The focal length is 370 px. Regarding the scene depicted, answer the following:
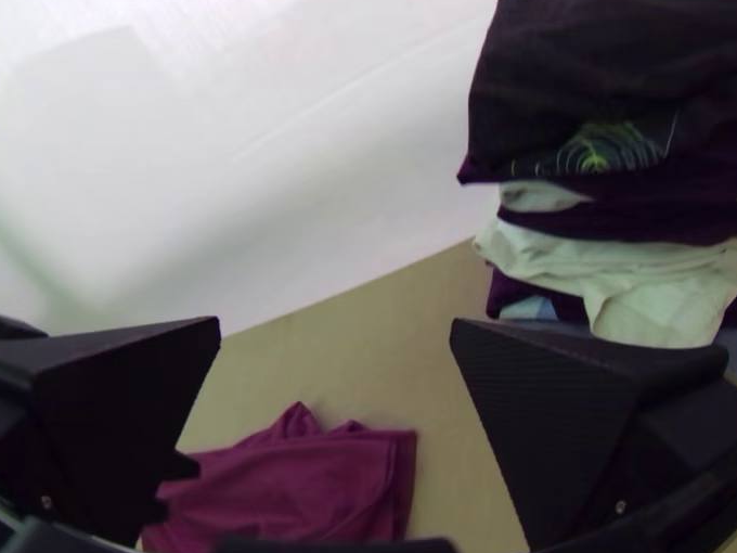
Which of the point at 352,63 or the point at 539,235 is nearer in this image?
the point at 539,235

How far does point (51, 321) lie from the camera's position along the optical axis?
2.089ft

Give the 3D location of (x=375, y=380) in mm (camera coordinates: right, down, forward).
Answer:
(8, 107, 373)

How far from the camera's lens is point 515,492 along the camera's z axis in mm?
74

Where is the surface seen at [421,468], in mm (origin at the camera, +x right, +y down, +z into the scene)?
(47, 165, 286)

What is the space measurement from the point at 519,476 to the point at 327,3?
15.88 inches

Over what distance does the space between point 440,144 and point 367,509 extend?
0.386 meters

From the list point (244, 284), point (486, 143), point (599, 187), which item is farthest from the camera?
point (244, 284)

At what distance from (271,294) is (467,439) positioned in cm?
38.4

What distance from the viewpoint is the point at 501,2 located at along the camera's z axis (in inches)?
8.69

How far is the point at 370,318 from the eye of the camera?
43.3 centimetres

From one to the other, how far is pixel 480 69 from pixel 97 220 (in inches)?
22.22

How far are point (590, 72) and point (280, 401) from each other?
0.427 metres

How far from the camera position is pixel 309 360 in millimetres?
437

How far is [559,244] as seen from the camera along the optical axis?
9.41 inches

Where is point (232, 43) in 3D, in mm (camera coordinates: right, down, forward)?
(-144, -247, 323)

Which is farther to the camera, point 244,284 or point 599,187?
point 244,284

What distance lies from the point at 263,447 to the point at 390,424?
132 mm

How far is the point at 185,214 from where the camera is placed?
18.38 inches

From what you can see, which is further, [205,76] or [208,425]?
[208,425]

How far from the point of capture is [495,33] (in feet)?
0.672

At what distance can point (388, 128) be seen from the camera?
40.2 centimetres

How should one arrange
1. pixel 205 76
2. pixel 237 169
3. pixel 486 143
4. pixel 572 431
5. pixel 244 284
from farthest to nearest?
1. pixel 244 284
2. pixel 237 169
3. pixel 205 76
4. pixel 486 143
5. pixel 572 431
